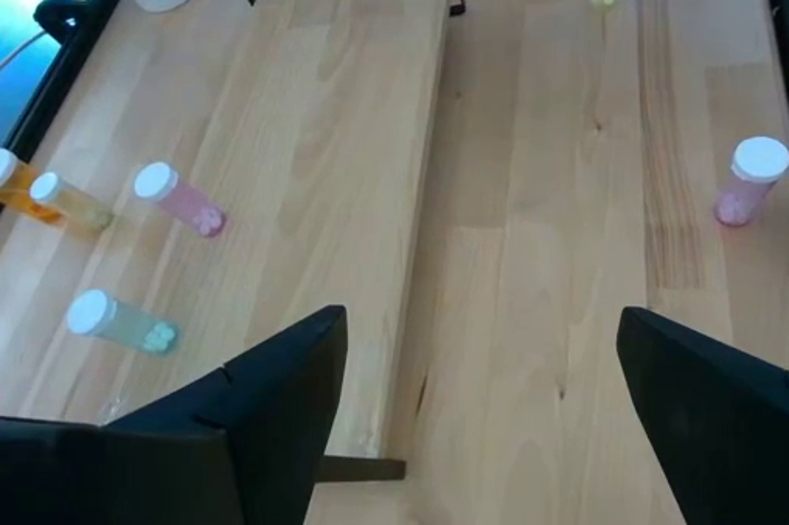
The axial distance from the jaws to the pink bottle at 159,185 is 21.7 cm.
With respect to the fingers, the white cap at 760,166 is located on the right.
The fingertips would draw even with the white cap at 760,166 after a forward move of 17.3 cm.
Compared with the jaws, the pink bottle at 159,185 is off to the left.
